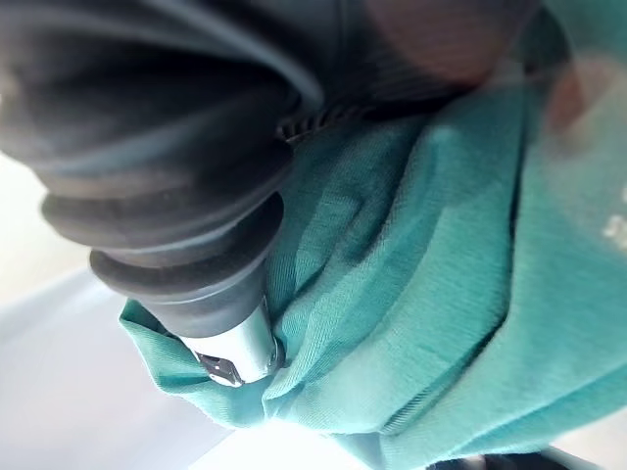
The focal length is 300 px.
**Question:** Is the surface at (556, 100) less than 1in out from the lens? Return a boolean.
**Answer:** False

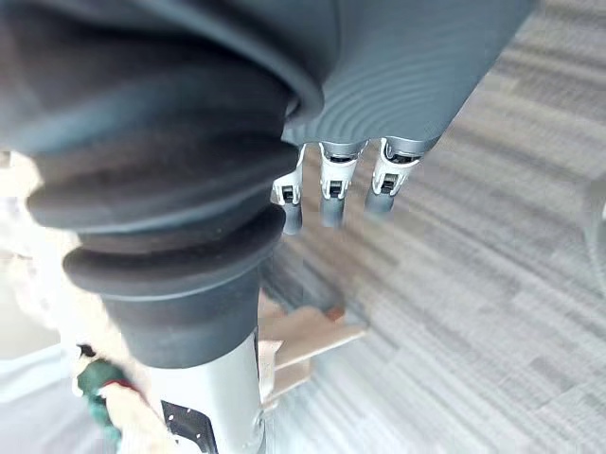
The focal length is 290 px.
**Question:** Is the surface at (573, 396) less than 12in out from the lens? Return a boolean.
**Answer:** False

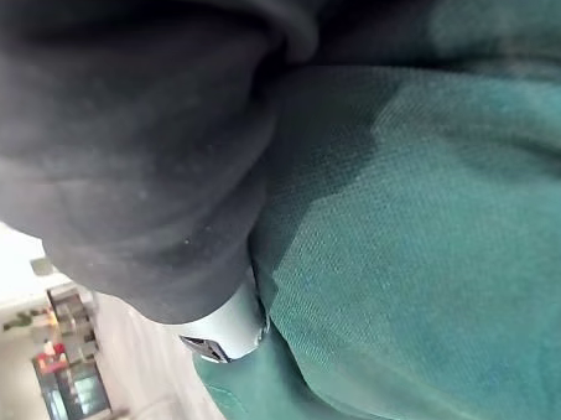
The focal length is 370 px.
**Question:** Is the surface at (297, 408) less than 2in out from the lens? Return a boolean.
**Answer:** False

